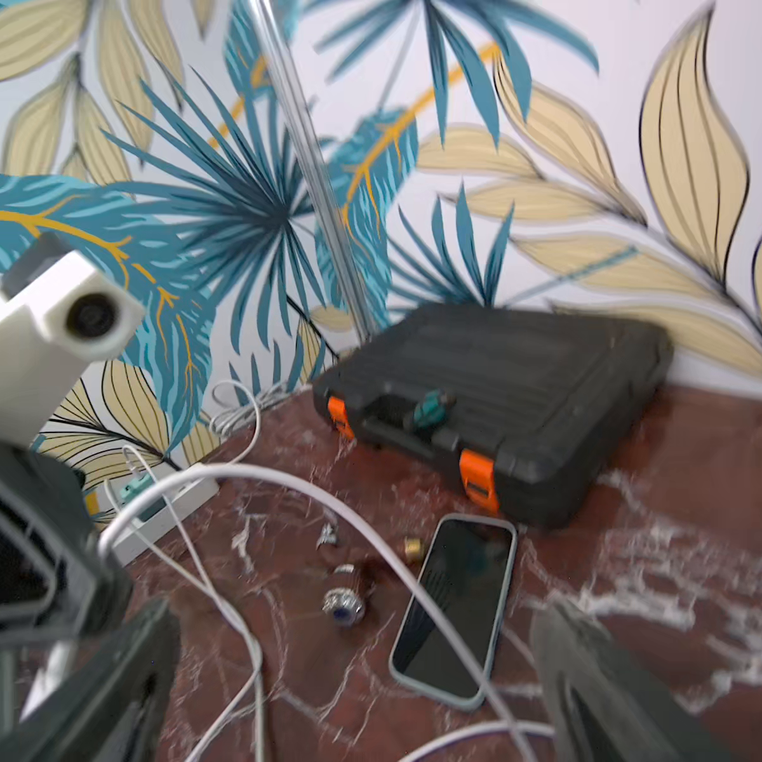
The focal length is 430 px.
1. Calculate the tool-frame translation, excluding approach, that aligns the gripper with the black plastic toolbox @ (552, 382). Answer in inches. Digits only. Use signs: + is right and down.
8.0, 4.6
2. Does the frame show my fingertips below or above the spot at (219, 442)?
below
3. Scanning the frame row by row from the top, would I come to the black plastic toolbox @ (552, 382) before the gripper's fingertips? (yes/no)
yes
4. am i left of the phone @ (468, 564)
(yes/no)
yes
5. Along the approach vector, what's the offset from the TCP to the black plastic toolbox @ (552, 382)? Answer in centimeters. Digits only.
33.2
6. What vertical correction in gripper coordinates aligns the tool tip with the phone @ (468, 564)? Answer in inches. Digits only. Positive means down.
8.9
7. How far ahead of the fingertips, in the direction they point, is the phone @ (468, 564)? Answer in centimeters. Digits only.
21.1
